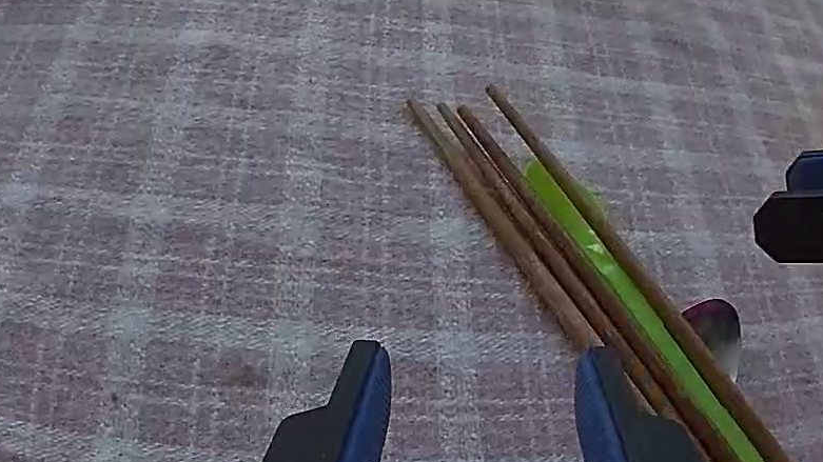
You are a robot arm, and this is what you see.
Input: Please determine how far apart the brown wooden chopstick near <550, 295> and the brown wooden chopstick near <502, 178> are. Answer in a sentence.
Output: It comes to 0.045 m.
